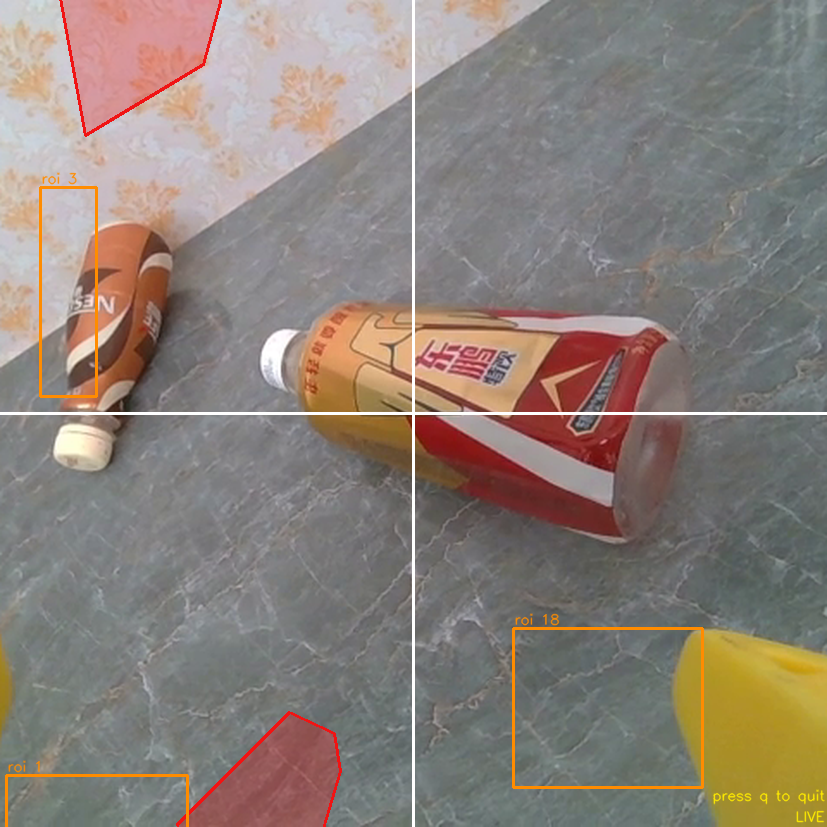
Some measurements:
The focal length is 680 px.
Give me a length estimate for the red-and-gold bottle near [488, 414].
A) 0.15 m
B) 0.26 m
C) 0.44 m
A
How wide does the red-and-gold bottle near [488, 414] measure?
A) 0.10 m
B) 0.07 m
B
